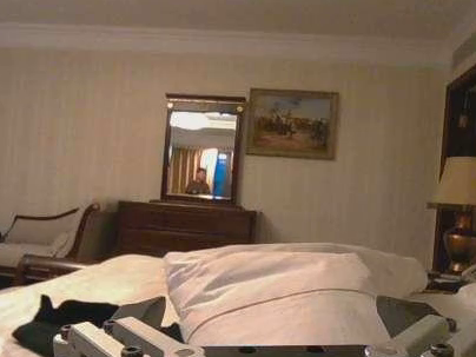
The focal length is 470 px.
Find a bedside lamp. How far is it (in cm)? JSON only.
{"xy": [465, 190], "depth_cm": 263.9}
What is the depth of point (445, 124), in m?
3.874
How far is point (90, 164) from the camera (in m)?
4.244
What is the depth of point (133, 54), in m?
4.220
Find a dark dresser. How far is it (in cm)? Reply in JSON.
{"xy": [154, 229], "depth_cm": 373.3}
